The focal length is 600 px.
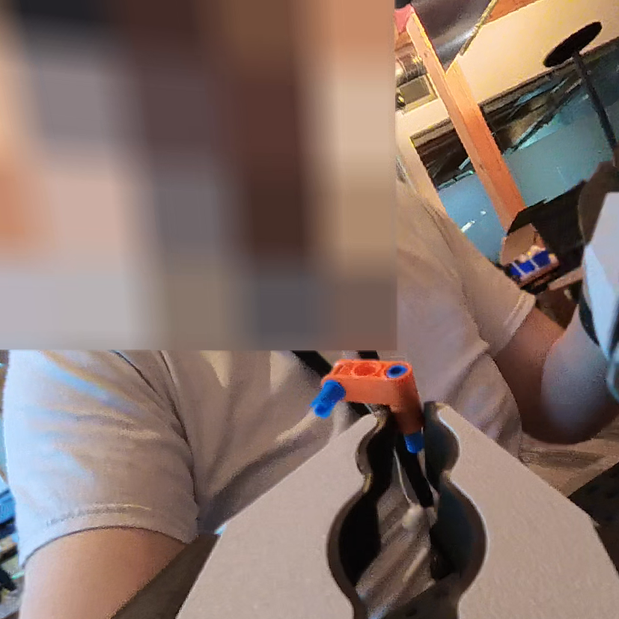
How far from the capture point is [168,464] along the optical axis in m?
0.391

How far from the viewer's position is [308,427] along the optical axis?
1.455ft

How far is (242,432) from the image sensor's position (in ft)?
1.414

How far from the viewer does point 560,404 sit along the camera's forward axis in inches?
19.17

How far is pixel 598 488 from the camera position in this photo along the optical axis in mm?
360

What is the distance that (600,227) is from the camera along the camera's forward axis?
0.294 metres

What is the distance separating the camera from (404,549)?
1.384 ft
